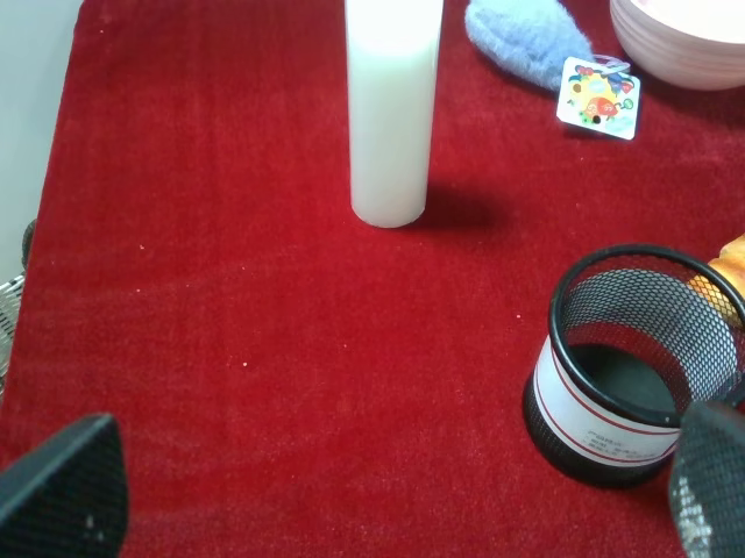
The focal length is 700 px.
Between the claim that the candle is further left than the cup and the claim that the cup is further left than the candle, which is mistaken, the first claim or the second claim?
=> the second claim
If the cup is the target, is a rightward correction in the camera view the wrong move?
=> no
